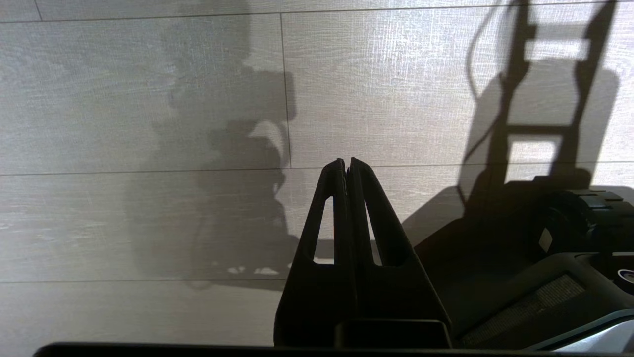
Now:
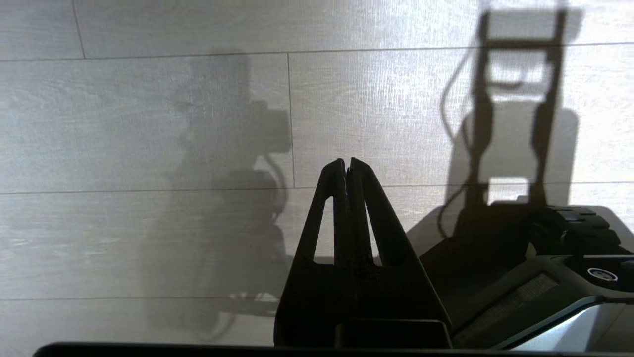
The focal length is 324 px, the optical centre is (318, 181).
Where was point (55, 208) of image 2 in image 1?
[32, 190]
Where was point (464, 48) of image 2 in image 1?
[488, 7]
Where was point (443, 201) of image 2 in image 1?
[453, 181]
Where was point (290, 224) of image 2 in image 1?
[288, 206]
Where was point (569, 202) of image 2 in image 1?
[592, 183]
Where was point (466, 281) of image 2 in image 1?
[472, 264]
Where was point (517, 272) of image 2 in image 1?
[536, 270]
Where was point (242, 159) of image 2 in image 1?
[232, 137]
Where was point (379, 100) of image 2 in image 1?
[386, 70]
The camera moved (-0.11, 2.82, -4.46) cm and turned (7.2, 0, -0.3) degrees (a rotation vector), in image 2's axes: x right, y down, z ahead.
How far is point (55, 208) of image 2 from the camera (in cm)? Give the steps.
In image 1: (32, 190)
Lens distortion: small
Corrected for the turn = (32, 190) rotated by (-7.2, 0, 0.3) degrees = (29, 230)
Parallax in x = 29 - 55 = -26 px
Pixels from centre = 29 - 318 = -289 px
Depth = (focal length × move right - pixels from centre × move ahead) / parallax = (324 × (-0.11) - (-289) × (-4.46)) / (-26) = (-35.64 - 1288.94) / (-26) = -1324.58 / (-26) = 50.9 cm
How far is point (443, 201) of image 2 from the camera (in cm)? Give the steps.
In image 1: (453, 181)
Lens distortion: small
Corrected for the turn = (453, 181) rotated by (-7.2, 0, 0.3) degrees = (454, 223)
Parallax in y = 223 - 201 = 22 px
Pixels from centre = 223 - 181 = 42 px
Depth = (focal length × move down - pixels from centre × move ahead) / parallax = (324 × 2.82 - 42 × (-4.46)) / 22 = (913.68 - (-187.32)) / 22 = 1101 / 22 = 50.0 cm
